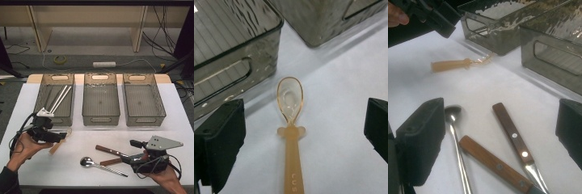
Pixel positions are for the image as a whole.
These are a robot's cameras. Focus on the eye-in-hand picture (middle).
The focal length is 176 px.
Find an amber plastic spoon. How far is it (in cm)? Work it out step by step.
Position in the image: (292, 133)
Endpoints: (279, 135), (304, 135)
Size in the image = 304 - 279 = 25 px
Real size ≈ 2.6 cm
Depth = focal length × real size / size in the image = 176 × 2.6 / 25 = 18.3 cm
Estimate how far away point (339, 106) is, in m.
0.20
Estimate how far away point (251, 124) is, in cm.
17.7
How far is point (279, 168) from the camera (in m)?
0.17
